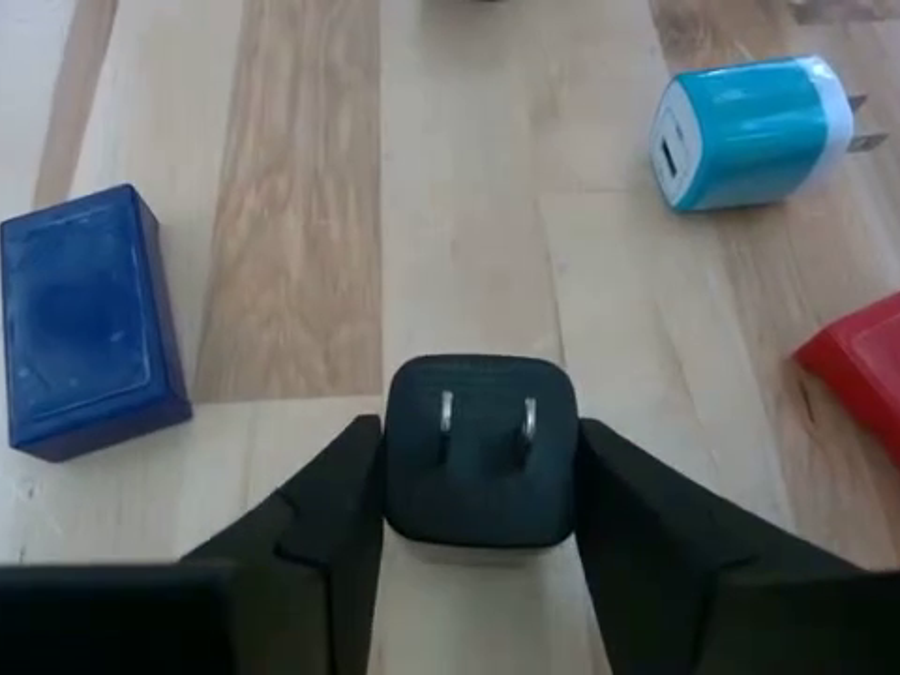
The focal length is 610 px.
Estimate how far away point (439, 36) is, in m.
0.194
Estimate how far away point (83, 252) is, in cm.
14.5
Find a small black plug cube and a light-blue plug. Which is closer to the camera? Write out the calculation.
Small black plug cube: at (480, 450), depth ≈ 9.5 cm
Light-blue plug: at (752, 128), depth ≈ 13.8 cm
Depths: 9.5 < 13.8
Closer to the camera: small black plug cube
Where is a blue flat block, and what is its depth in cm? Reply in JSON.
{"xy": [83, 321], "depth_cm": 13.7}
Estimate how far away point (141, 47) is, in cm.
19.8
